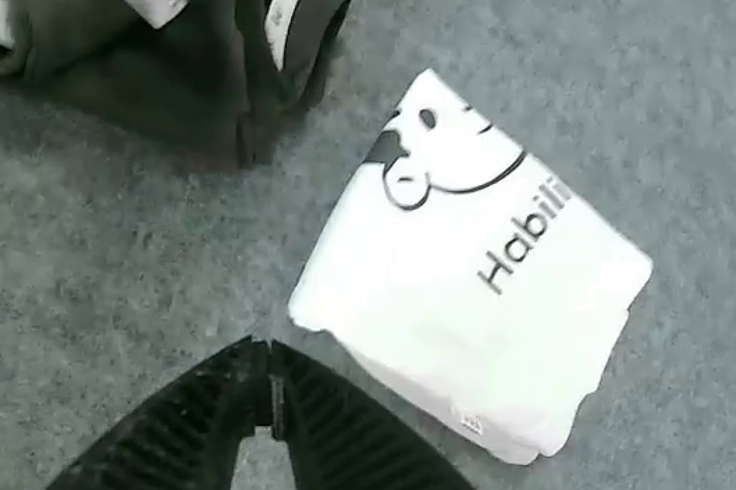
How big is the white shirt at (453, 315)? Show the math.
Physical size ≈ 13.6 cm
Opposite edges: (401, 396), (549, 169)
Size in the image = √((549 - 401)² + (396 - 169)²) = 271 px
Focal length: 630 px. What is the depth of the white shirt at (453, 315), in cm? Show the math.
Depth = focal length · physical size / size in the image = 630 · 13.6 / 271 = 31.6 cm
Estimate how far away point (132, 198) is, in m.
0.270
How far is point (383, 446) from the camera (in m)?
0.104
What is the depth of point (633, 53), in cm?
36.0
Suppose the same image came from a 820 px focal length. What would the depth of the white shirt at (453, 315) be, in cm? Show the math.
Depth = focal length · physical size / size in the image = 820 · 13.6 / 271 = 41.2 cm
